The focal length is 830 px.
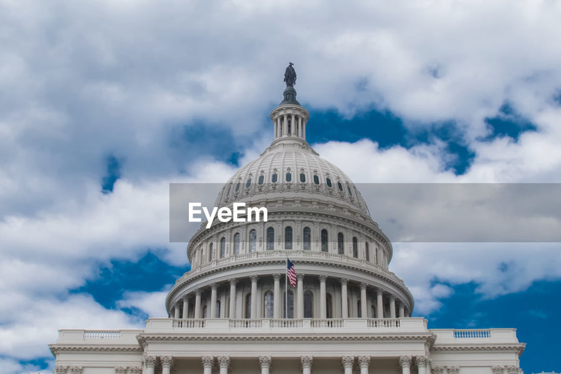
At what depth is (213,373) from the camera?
213 ft

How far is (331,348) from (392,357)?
4.77m

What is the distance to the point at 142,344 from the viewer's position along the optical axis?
65831 millimetres

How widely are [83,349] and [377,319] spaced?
23769 millimetres

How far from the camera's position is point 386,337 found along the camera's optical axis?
211ft

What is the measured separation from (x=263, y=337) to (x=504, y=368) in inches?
757

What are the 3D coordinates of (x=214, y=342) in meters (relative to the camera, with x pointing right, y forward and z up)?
(-5.18, 64.72, -12.18)

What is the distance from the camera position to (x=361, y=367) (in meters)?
63.8

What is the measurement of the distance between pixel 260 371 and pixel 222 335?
172 inches

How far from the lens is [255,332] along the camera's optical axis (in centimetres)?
6470

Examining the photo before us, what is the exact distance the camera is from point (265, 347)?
212ft

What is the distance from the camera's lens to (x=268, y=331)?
65.0m

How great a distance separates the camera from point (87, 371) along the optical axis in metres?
66.4

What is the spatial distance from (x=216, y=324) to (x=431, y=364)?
1739 cm

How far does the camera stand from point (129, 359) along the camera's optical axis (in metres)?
66.8

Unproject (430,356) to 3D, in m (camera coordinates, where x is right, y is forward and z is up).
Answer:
(11.96, 65.85, -13.59)

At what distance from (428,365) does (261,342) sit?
42.9 feet

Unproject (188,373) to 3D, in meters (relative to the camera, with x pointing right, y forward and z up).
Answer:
(-7.35, 66.03, -14.95)
